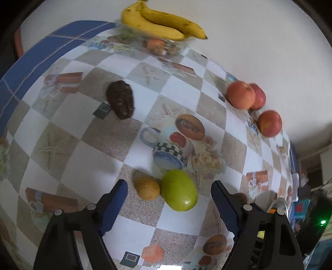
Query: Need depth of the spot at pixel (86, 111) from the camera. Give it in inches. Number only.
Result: 5.9
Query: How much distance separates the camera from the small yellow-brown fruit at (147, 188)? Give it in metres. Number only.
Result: 0.132
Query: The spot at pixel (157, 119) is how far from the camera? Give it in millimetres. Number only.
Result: 184
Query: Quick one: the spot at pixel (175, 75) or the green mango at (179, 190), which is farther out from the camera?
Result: spot at pixel (175, 75)
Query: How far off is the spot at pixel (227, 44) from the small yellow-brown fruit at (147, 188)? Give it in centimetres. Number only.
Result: 41.3
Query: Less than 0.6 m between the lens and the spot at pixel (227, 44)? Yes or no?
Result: yes
